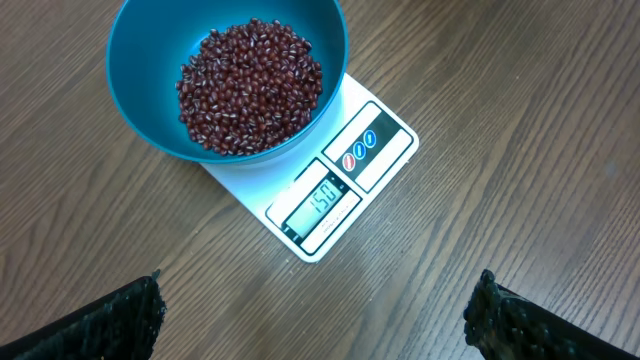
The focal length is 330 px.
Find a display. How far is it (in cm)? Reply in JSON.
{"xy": [316, 205], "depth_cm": 28.2}
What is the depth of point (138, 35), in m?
0.243
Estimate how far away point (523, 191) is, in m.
0.297
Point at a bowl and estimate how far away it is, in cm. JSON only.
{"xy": [161, 28], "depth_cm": 25.9}
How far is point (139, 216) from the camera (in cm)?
30.1
